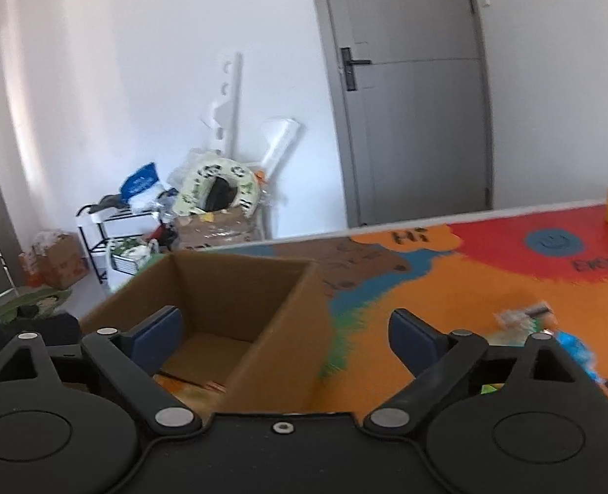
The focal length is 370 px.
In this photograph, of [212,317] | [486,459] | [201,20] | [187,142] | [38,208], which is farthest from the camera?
[38,208]

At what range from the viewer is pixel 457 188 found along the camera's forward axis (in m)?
1.91

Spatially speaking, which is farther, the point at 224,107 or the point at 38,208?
the point at 38,208

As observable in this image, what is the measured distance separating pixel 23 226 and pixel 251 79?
1.97 m

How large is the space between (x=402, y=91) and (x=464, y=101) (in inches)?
13.80

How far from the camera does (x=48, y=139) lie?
191.6cm

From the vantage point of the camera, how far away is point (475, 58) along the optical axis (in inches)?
62.60

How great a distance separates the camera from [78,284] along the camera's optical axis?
7.001 feet

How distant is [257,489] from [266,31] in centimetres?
193.2

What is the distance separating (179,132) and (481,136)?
65.31 inches

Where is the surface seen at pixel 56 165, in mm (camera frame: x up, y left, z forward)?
(518, 1638, 1993)

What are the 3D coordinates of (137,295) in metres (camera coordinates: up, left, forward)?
(-0.044, 0.144, 0.297)

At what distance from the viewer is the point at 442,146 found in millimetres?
1816

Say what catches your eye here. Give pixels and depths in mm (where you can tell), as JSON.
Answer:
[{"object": "box", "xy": [223, 293], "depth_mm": 336}, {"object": "pale blurred packet", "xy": [518, 317]}, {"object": "bench mat", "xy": [445, 293], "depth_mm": 387}]

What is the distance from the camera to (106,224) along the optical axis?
2.10 meters

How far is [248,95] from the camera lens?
176.0 cm

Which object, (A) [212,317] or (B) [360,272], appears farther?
(B) [360,272]

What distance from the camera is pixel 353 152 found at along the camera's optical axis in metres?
1.86
